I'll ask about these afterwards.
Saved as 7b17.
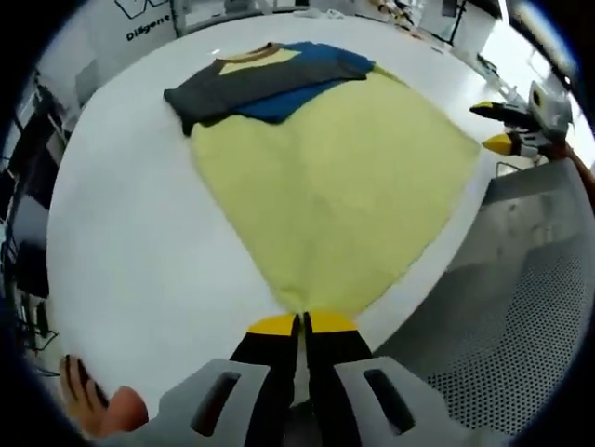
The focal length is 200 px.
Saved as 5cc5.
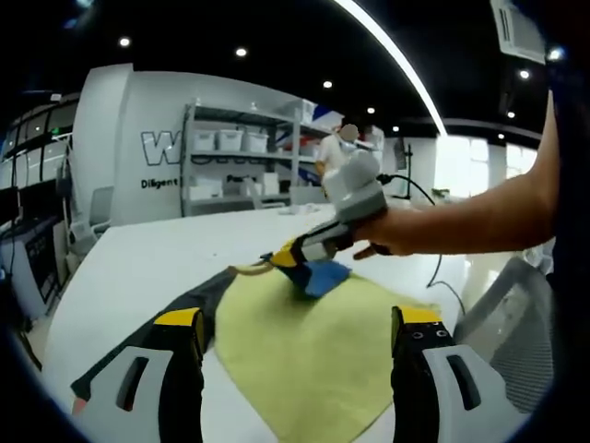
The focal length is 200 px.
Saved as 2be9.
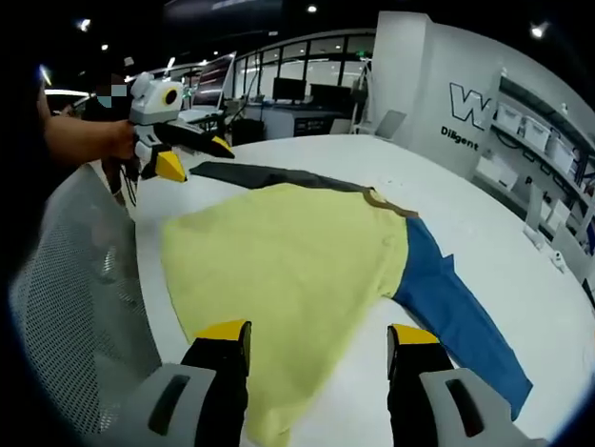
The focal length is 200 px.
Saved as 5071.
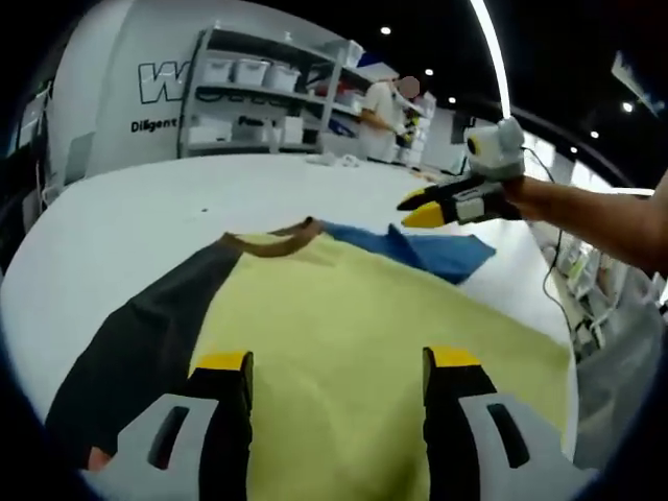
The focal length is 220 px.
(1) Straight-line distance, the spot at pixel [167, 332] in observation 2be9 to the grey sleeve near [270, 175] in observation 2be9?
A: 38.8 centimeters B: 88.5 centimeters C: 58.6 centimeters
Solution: A
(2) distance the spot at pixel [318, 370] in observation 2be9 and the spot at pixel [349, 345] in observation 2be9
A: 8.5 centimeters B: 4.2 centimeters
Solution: B
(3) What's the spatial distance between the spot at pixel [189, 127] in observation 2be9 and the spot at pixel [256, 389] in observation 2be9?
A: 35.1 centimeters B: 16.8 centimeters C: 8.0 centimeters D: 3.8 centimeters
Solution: A
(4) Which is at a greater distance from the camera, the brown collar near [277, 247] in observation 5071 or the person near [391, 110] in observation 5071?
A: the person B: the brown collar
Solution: A
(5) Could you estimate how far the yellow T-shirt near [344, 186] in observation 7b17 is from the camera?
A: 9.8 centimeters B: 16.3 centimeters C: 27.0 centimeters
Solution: B
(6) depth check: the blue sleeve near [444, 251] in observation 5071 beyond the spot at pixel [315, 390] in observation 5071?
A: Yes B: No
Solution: A
